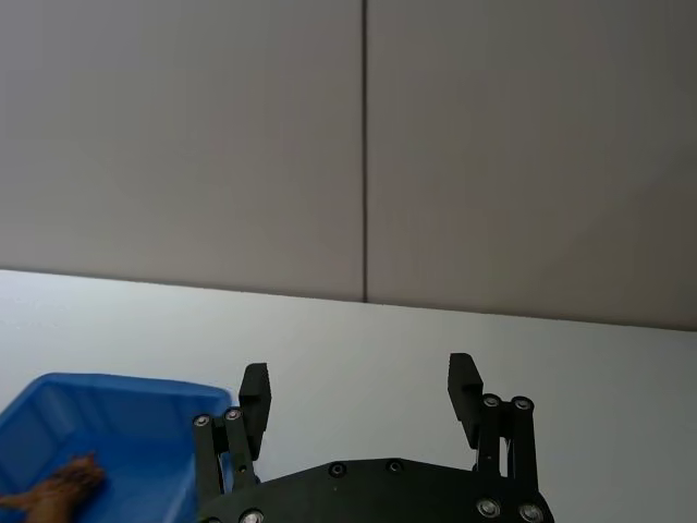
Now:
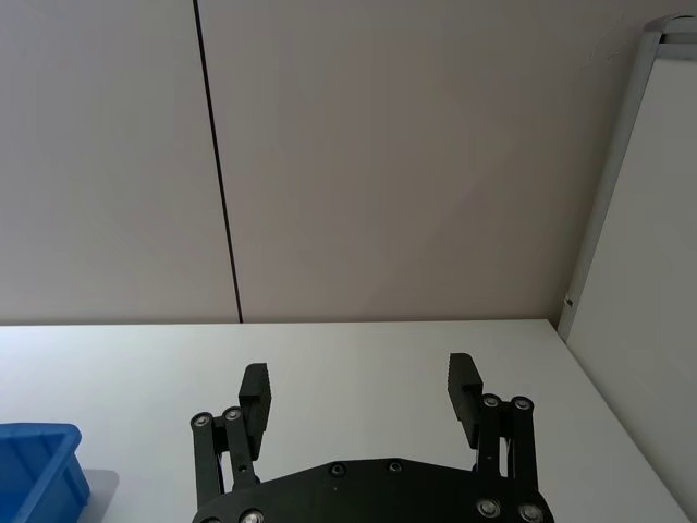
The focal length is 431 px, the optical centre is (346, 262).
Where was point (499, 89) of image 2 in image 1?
out of view
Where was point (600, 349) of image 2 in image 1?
out of view
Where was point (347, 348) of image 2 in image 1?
[480, 341]
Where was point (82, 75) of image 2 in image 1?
[242, 42]
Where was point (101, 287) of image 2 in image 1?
[235, 254]
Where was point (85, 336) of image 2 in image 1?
[218, 300]
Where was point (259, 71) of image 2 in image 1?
[423, 37]
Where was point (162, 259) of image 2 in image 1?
[296, 232]
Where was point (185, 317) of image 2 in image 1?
[310, 291]
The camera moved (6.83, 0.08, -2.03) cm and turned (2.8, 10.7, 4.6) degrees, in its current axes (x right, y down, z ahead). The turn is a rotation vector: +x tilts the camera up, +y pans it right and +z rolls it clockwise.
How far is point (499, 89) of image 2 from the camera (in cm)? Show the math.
Match in image 1: out of view, so can't triangulate
Estimated depth ≈ 45.1 cm
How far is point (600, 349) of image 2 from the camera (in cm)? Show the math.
Match in image 1: out of view, so can't triangulate
Estimated depth ≈ 48.6 cm
